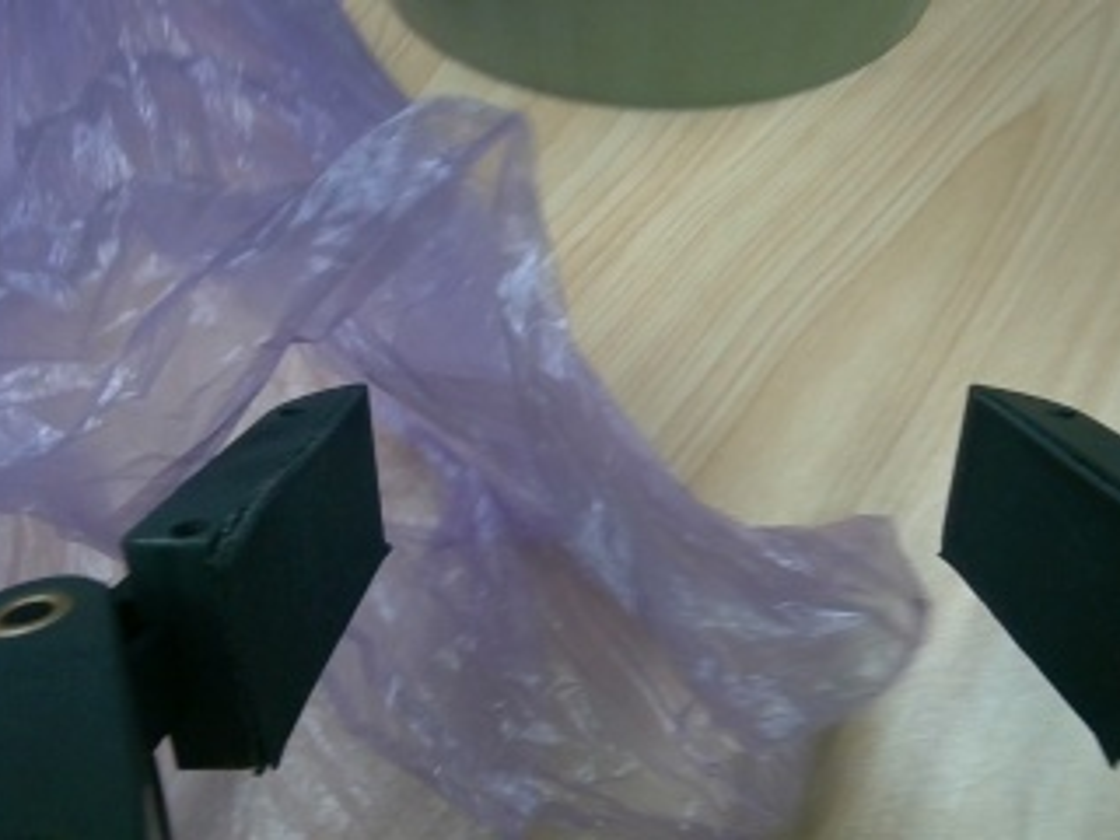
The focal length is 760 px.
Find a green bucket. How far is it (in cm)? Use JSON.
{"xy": [659, 54], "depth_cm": 16.8}
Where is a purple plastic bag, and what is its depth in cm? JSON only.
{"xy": [176, 211], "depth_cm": 15.8}
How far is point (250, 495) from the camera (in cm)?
7.2
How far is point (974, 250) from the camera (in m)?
0.158
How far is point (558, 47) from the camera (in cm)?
17.0
